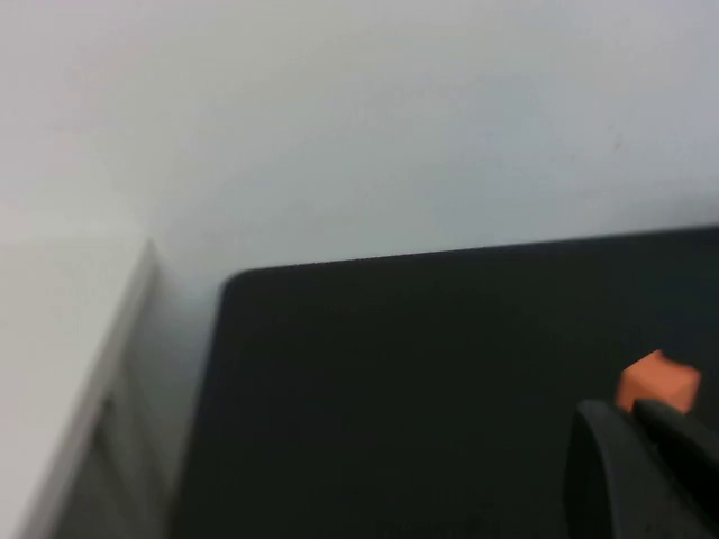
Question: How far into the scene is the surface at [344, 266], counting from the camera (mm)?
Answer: 758

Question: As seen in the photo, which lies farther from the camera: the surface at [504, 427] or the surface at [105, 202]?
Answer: surface at [105, 202]

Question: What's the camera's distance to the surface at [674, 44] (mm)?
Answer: 644

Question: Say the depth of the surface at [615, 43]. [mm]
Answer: 640

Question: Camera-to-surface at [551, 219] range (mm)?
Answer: 747

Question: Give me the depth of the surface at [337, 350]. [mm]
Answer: 631

